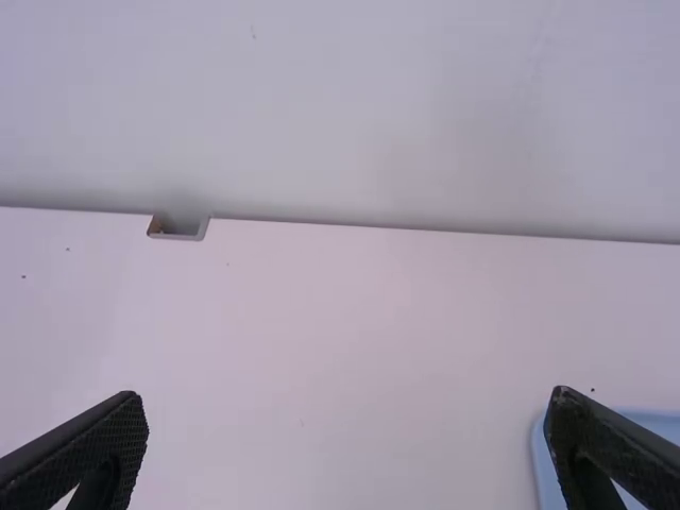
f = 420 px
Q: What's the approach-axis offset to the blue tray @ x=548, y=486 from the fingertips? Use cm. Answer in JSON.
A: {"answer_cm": 13.7}
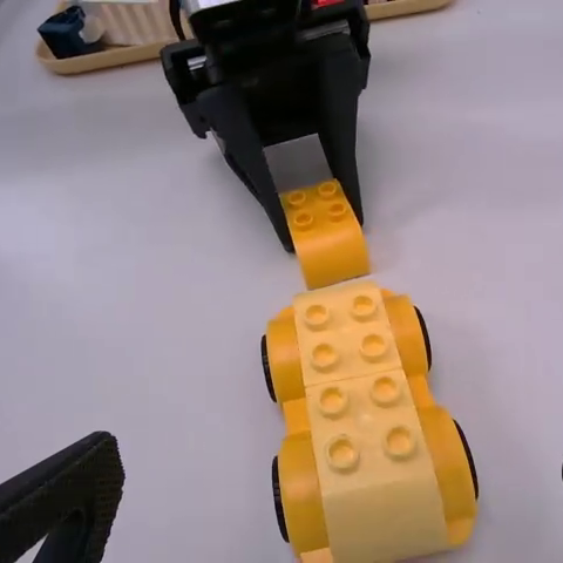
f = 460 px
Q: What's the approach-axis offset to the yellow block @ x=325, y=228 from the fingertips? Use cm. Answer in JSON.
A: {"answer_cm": 13.7}
